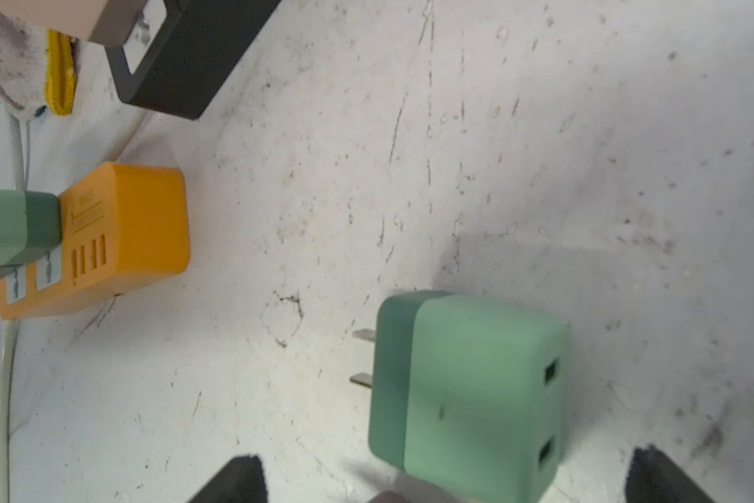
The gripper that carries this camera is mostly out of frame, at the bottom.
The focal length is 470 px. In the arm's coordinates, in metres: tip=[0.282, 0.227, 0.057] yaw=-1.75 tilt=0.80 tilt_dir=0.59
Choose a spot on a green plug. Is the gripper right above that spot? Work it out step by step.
Green plug: at (469, 397)
Going straight down, the gripper lands at: (475, 449)
Gap right in the image ≈ -0.001 m
Gap up in the image ≈ 0.011 m
Image right, in the arm's axes = (cos(yaw), sin(yaw)) = (cos(-1.75), sin(-1.75)) = (-0.178, -0.984)
Image up, in the arm's axes = (-sin(yaw), cos(yaw)) = (0.984, -0.178)
Move = gap right × image right + gap up × image up = -0.001 × (-0.178, -0.984) + 0.011 × (0.984, -0.178) = (0.011, -0.001) m
Goal = tip + move = (0.282, 0.227) + (0.011, -0.001) = (0.293, 0.226) m
Length of the move = √(0.011² + (-0.001)²) = 0.011 m
Lined up (within 0.02 m)? 0.011 < 0.02, so yes
